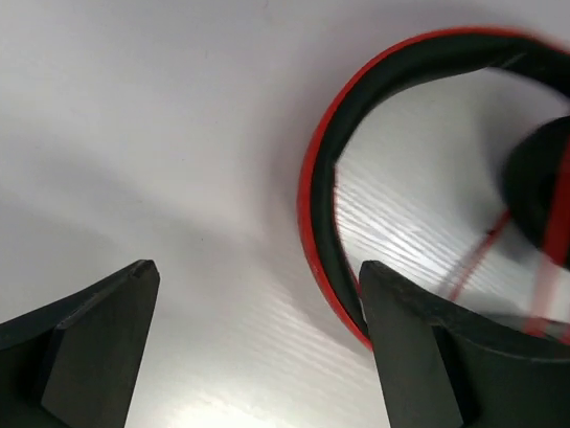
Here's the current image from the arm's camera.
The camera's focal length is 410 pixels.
1. What distance is the headphones from the robot's fingertips, in m?
Roughly 0.163 m
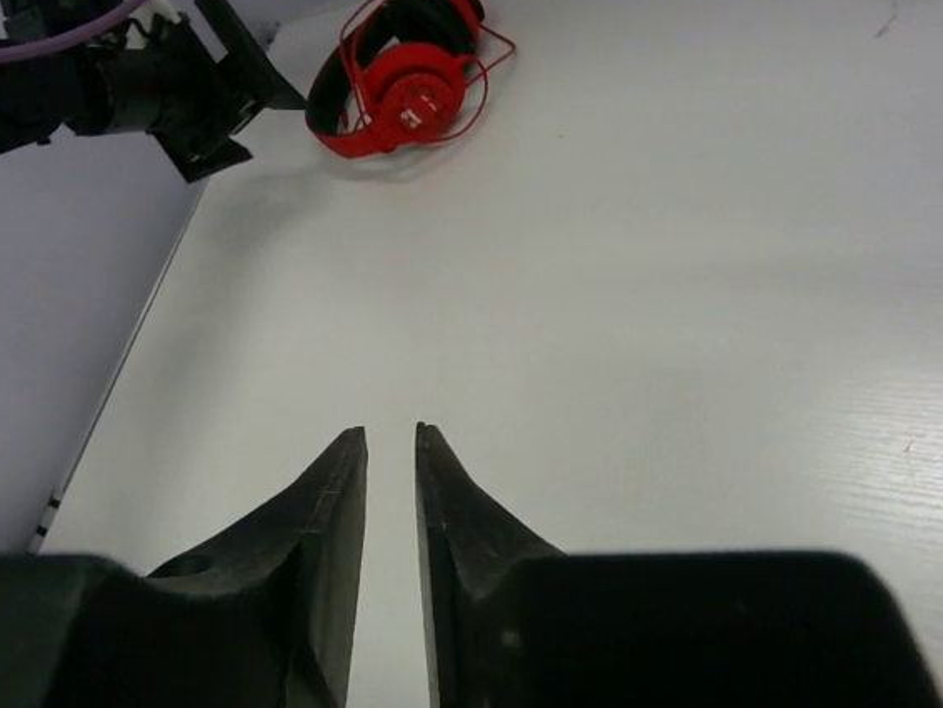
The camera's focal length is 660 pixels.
2. What distance is the headphones from the robot's fingertips, in m?
Roughly 0.439 m
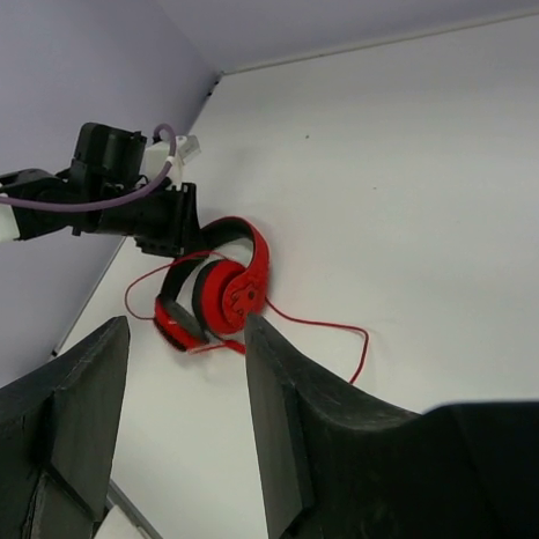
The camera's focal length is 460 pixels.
3. What distance is the headphones from the robot's fingertips, in m?
Roughly 0.354 m
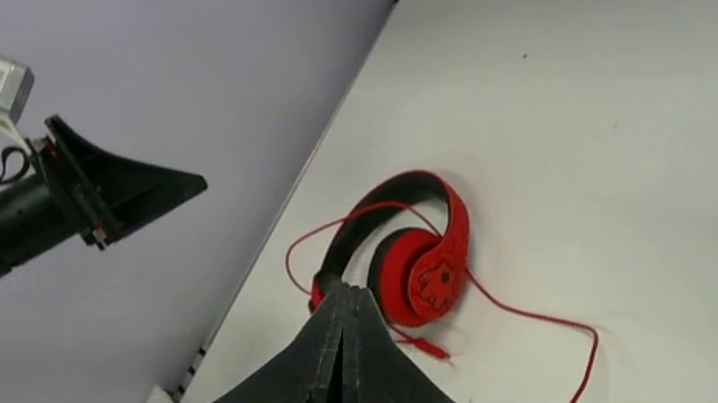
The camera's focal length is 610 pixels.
4. What distance is the headphones at [419, 267] from the robot's fingertips, in m?
Roughly 0.356 m
